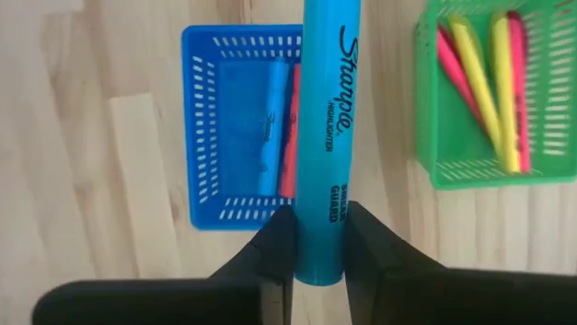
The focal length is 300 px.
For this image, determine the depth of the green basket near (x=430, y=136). Looks like 23.3 cm.
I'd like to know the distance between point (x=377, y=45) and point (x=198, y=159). Around 18.7 cm, point to point.
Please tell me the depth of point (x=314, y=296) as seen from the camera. Roughly 30.6 cm from the viewpoint.
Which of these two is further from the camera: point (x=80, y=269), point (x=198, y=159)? Point (x=80, y=269) is more distant.
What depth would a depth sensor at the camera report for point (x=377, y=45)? Maybe 27.0 cm.
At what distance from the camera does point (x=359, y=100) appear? About 27.7 cm from the camera.
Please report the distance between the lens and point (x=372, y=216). 9.1 cm, roughly.
